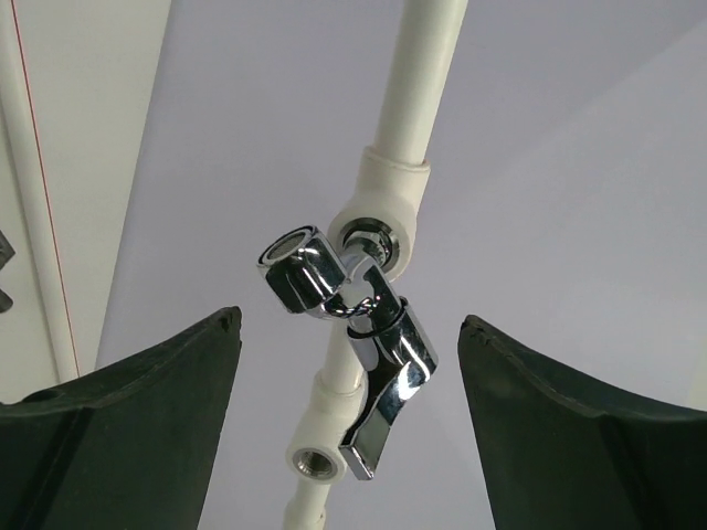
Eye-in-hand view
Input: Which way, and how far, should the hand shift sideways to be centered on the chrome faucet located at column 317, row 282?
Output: 0.8 centimetres left, approximately.
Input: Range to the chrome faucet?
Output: Looks like 12.7 centimetres.
